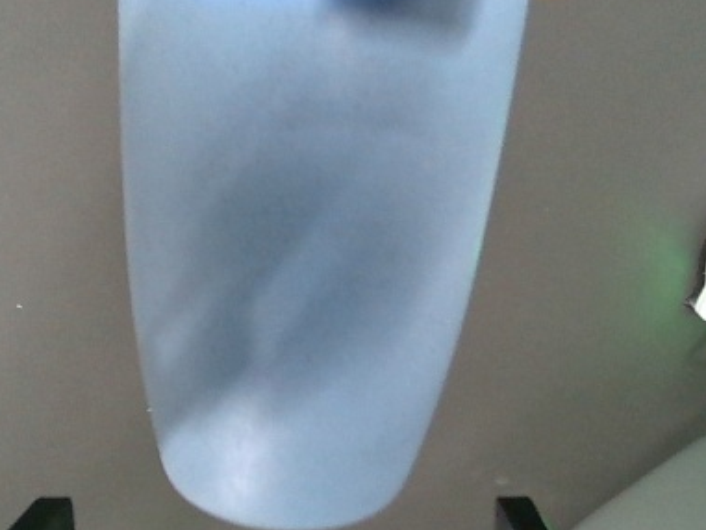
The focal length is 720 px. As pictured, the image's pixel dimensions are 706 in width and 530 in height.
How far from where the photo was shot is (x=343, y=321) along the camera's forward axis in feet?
0.407

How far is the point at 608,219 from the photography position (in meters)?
0.577

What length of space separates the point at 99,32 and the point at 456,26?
0.351m

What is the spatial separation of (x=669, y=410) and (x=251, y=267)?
0.743 meters

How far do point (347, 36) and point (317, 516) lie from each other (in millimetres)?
88

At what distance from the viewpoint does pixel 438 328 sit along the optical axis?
0.441 feet

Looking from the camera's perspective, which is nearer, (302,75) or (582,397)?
(302,75)

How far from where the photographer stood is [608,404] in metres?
0.734

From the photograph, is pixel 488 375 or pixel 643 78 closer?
pixel 643 78

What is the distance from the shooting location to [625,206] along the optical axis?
57.2 centimetres

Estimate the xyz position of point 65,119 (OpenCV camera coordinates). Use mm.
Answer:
(-177, -90, 434)

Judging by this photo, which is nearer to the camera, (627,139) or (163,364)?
(163,364)

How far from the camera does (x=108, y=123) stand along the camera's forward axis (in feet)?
1.446

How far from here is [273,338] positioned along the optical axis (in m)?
0.125

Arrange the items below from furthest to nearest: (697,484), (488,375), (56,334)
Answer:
1. (697,484)
2. (488,375)
3. (56,334)

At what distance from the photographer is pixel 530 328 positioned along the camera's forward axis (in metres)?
0.638

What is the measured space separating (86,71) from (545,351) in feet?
1.498

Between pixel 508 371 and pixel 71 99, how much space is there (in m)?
0.444

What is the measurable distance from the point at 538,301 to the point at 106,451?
40.1 centimetres

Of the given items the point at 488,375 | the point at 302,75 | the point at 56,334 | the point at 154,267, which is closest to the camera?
the point at 302,75

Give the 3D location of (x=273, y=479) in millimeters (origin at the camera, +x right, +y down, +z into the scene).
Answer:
(-15, 40, 133)

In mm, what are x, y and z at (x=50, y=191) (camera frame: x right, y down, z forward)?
(-199, -48, 461)

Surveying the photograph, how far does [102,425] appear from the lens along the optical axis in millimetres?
608
